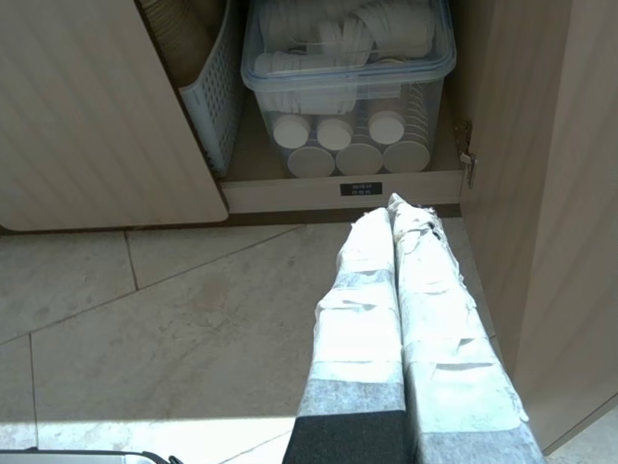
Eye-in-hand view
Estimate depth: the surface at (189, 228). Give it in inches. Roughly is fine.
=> 38 in
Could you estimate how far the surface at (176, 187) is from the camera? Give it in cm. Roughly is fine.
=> 82 cm
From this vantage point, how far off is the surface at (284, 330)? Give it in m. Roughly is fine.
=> 0.81 m
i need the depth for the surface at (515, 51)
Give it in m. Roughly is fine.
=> 0.48 m
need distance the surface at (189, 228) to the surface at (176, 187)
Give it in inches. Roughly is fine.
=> 6 in
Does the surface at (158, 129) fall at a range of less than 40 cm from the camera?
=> No
